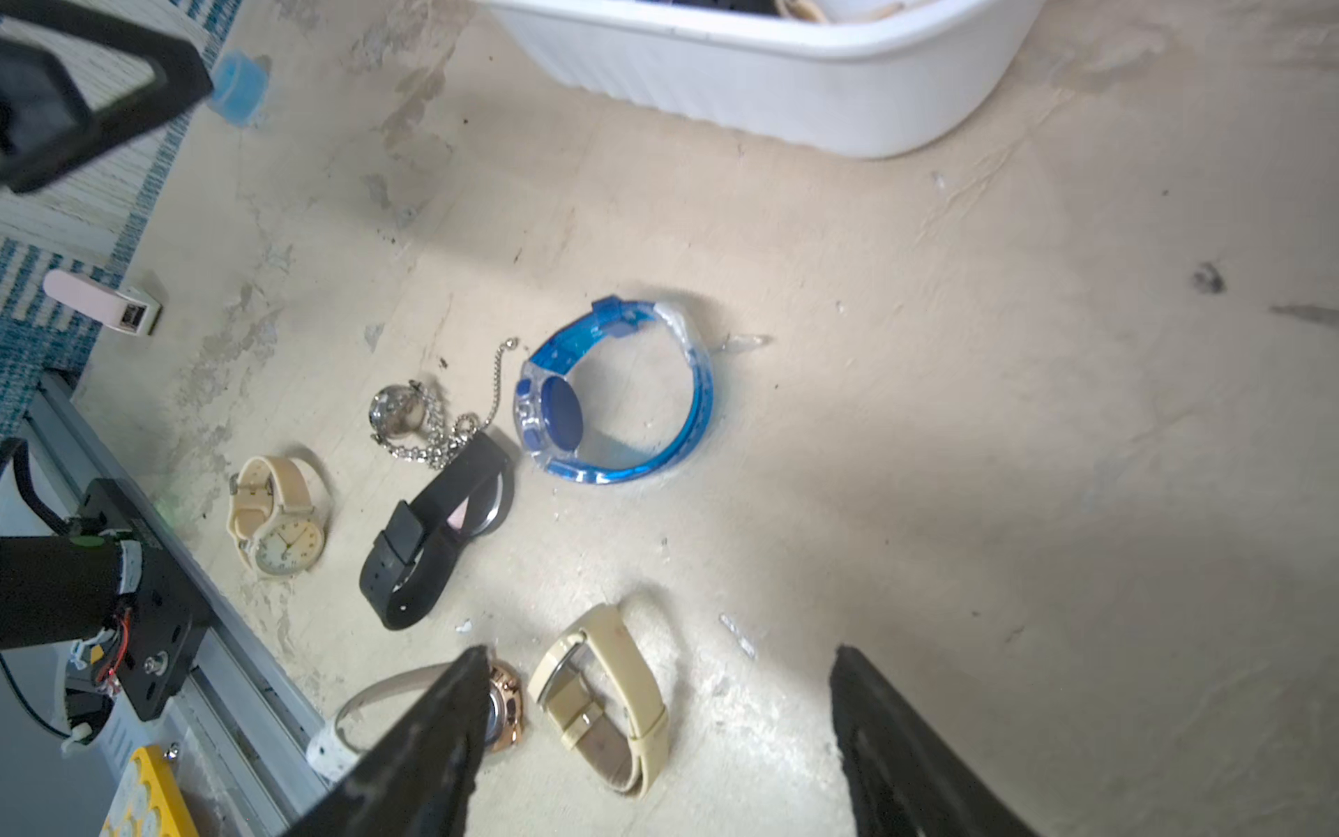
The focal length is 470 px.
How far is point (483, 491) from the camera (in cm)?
21.4
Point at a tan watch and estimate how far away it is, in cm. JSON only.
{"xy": [634, 754], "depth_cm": 15.6}
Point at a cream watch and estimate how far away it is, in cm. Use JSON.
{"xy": [276, 533], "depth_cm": 24.5}
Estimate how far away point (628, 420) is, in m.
0.203
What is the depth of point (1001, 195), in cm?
16.1
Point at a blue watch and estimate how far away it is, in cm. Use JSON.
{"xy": [551, 425], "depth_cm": 18.4}
